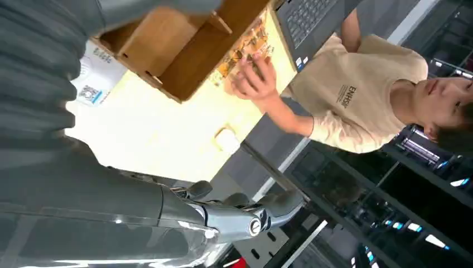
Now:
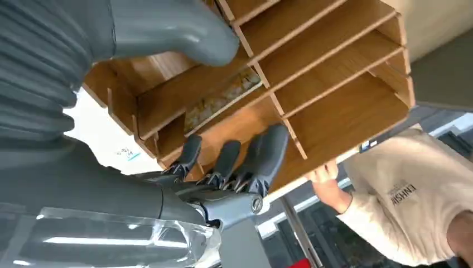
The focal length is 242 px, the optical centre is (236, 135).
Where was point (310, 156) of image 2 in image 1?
[235, 30]
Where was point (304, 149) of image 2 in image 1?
[229, 28]
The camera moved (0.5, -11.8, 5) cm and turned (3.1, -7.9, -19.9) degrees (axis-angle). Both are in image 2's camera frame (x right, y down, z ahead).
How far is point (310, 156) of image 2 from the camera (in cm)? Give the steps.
Same point in image 1: (235, 30)
Lens distortion: small
With the camera's turn undone = (235, 30) rotated by (-3.1, 7.9, 19.9) degrees = (301, 55)
Parallax in y = 55 - 156 = -101 px
Pixels from centre = 55 - 135 = -80 px
Depth = (focal length × move down - pixels from centre × move ahead) / parallax = (242 × (-11.8) - (-80) × 5) / (-101) = (-2855.6 - (-400)) / (-101) = -2455.6 / (-101) = 24.3 cm
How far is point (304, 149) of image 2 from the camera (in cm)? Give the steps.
Same point in image 1: (229, 28)
Lens distortion: small
With the camera's turn undone = (229, 28) rotated by (-3.1, 7.9, 19.9) degrees = (296, 51)
Parallax in y = 51 - 149 = -98 px
Pixels from centre = 51 - 135 = -84 px
Depth = (focal length × move down - pixels from centre × move ahead) / parallax = (242 × (-11.8) - (-84) × 5) / (-98) = (-2855.6 - (-420)) / (-98) = -2435.6 / (-98) = 24.9 cm
